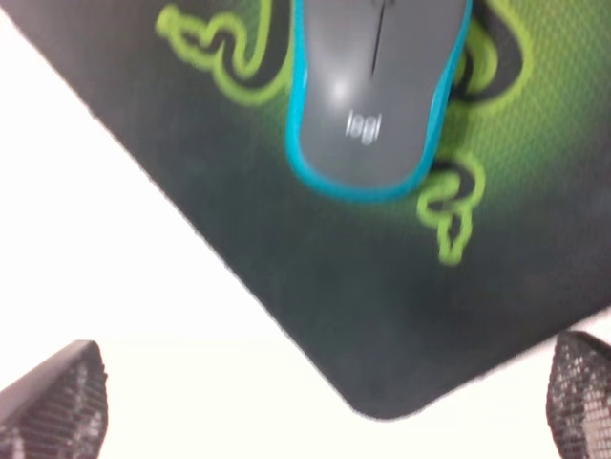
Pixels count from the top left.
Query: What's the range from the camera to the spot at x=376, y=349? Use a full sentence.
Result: The depth at the spot at x=376, y=349 is 25.7 centimeters.
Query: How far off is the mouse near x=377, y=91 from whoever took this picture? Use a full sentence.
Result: From where the picture was taken, the mouse near x=377, y=91 is about 18.8 centimeters away.
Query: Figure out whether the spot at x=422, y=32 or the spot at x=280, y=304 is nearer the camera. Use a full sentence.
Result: Between the spot at x=422, y=32 and the spot at x=280, y=304, the nearer to the camera turns out to be the spot at x=422, y=32.
